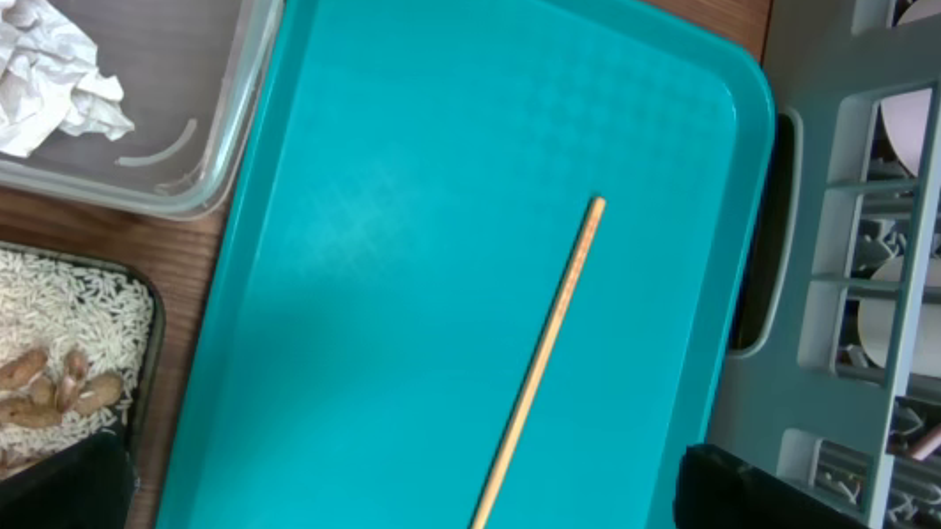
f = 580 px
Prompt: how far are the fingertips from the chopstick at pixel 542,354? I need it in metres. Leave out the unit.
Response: 0.250

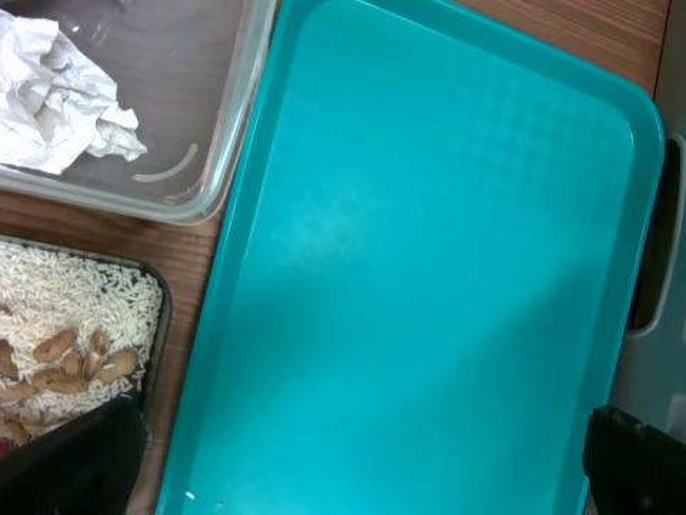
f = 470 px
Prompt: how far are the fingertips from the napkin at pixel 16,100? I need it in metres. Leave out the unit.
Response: 0.224

